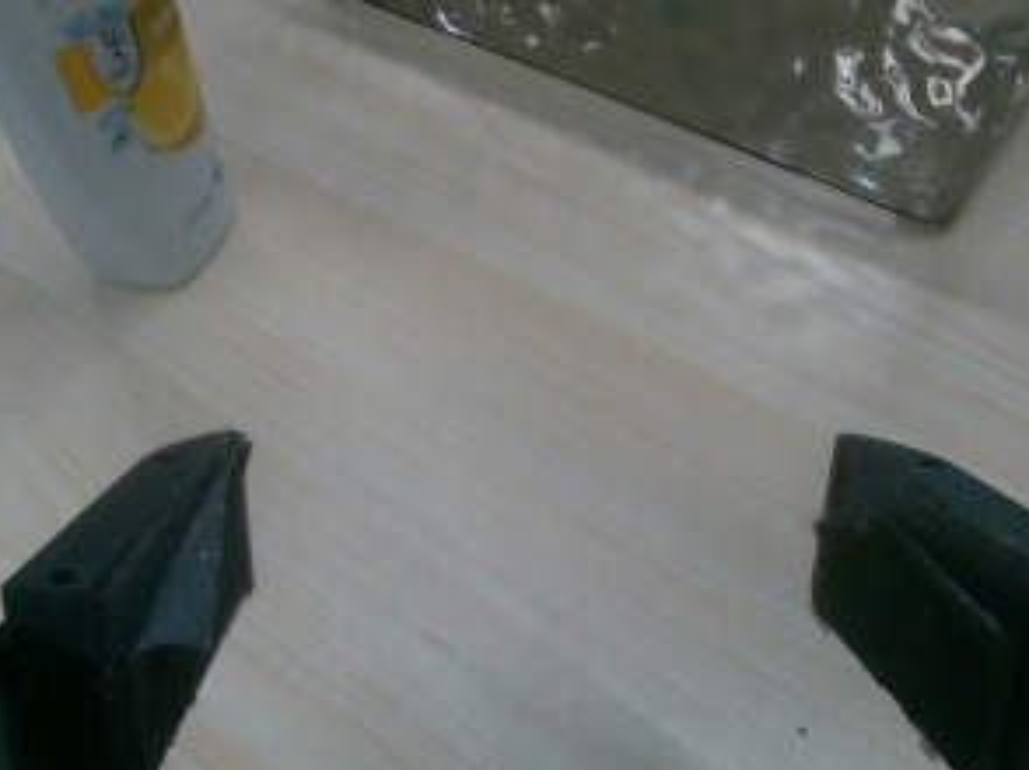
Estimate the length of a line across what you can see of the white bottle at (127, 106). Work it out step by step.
Actual size ~ 4.7 cm
Edge pixels: (23, 162), (193, 72)
Size in the image = sqrt((193 - 23)**2 + (162 - 72)**2) = 192 px
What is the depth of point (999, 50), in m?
0.179
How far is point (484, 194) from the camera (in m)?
0.233
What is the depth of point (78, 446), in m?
0.178
